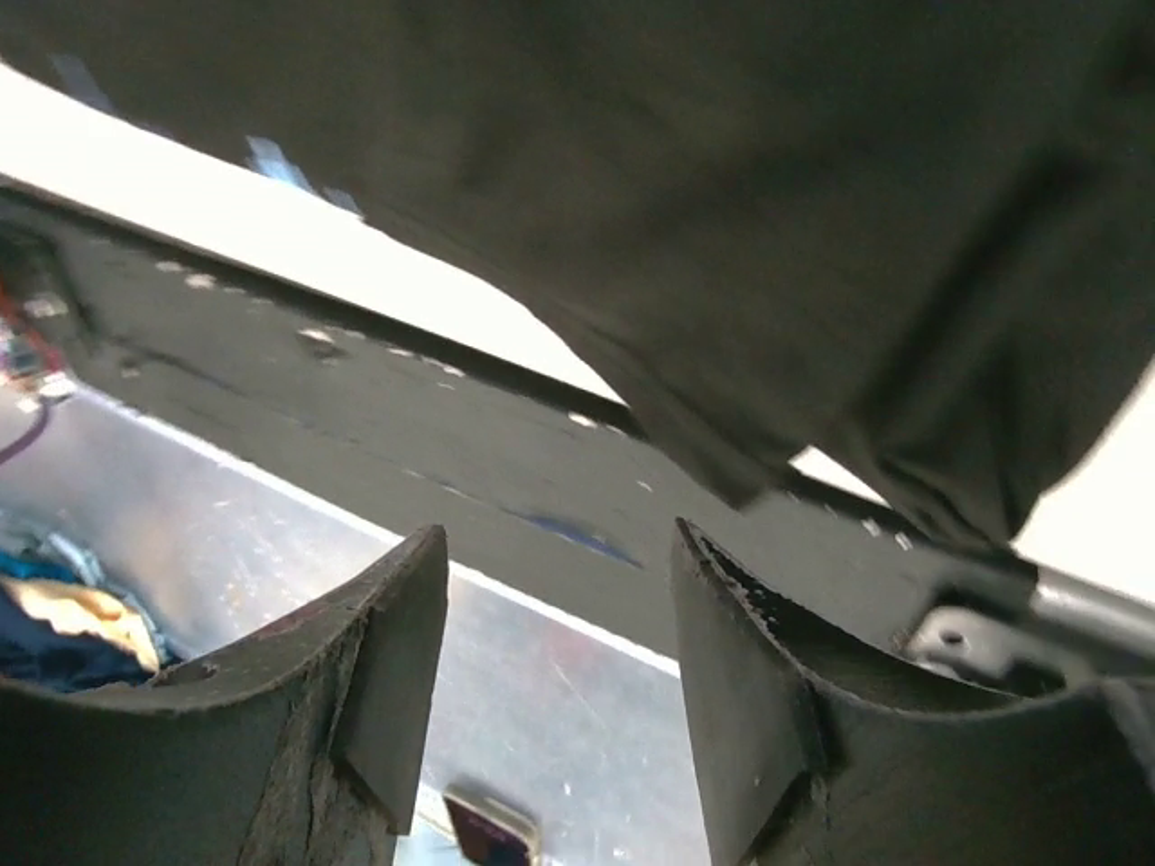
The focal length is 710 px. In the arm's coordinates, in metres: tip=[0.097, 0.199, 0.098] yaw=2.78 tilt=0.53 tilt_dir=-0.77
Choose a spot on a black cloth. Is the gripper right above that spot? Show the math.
Black cloth: at (849, 230)
Spot straight below the gripper: (664, 395)
Gap right in the image: about 0.034 m
Gap up in the image: about 0.050 m
Image right, in the arm's axes = (cos(yaw), sin(yaw)) = (cos(2.78), sin(2.78)) = (-0.935, 0.354)
Image up, in the arm's axes = (-sin(yaw), cos(yaw)) = (-0.354, -0.935)
Move = gap right * image right + gap up * image up = 0.034 * (-0.935, 0.354) + 0.050 * (-0.354, -0.935) = (-0.049, -0.035) m
Target = tip + move = (0.097, 0.199) + (-0.049, -0.035) = (0.048, 0.164) m
Length of the move = sqrt((-0.049)^2 + (-0.035)^2) = 0.060 m
Lined up (within 0.02 m)? 0.060 >= 0.02, so no
